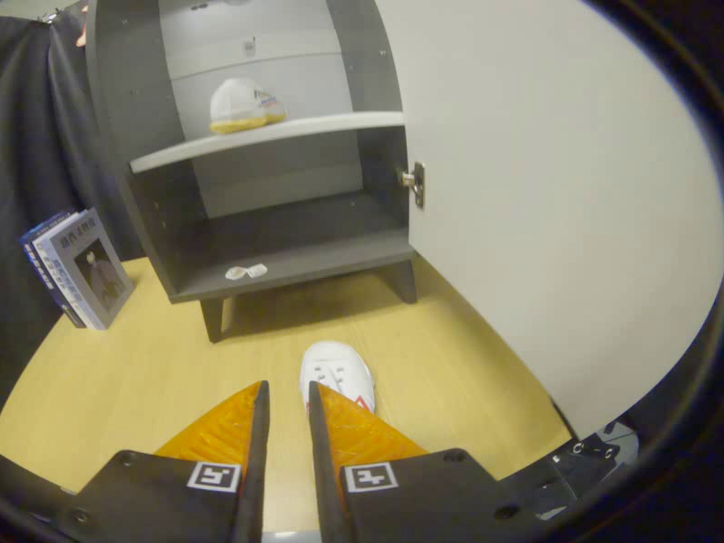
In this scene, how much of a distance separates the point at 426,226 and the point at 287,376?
0.275 m

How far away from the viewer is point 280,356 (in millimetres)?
385

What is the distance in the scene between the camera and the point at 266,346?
40.2 cm

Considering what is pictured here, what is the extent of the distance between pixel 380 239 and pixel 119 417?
18.59 inches

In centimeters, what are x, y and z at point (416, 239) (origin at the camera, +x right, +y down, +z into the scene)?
(7.0, -4.7, 37.7)

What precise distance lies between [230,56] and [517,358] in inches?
28.93

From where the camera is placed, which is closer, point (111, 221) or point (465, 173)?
point (465, 173)

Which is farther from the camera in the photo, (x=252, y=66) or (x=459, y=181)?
(x=252, y=66)

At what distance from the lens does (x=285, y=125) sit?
0.266 metres

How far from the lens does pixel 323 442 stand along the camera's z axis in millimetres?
89

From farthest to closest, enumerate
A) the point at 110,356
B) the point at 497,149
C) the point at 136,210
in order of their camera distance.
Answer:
the point at 110,356
the point at 136,210
the point at 497,149

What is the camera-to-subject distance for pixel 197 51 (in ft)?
1.112

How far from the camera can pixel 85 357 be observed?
1.094 feet

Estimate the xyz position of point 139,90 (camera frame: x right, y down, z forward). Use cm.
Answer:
(-26.8, -27.7, 23.5)

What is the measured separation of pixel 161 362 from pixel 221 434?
14.97 inches

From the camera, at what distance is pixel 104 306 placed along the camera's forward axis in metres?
0.405

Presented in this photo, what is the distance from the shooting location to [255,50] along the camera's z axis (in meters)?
0.376

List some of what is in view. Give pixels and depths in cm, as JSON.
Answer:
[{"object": "open shoe cabinet", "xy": [254, 128], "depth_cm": 26.8}]
